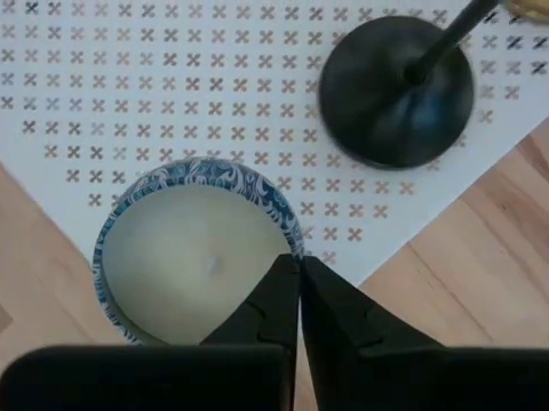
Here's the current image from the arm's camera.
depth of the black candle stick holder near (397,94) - 6 inches.
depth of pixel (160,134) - 7 inches.
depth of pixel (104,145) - 7 inches.
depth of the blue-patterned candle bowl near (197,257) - 4 inches.
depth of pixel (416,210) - 7 inches.
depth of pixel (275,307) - 3 inches.
